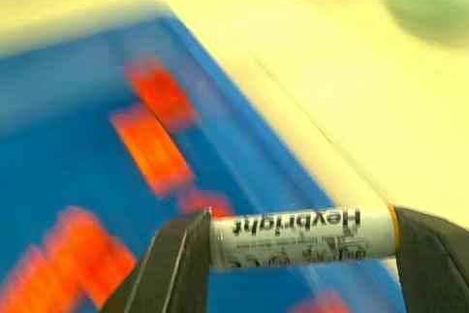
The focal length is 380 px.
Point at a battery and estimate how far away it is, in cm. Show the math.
Location: (300, 236)
Endpoints: (301, 210), (305, 263)
Size in pixels = √((305 - 301)² + (263 - 210)²) = 53 px
Real size ≈ 1.3 cm
Distance = focal length · real size / size in pixels = 380 · 1.3 / 53 = 9.3 cm
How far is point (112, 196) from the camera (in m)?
0.252
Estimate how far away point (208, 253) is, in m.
0.095
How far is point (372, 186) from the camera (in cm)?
27.7
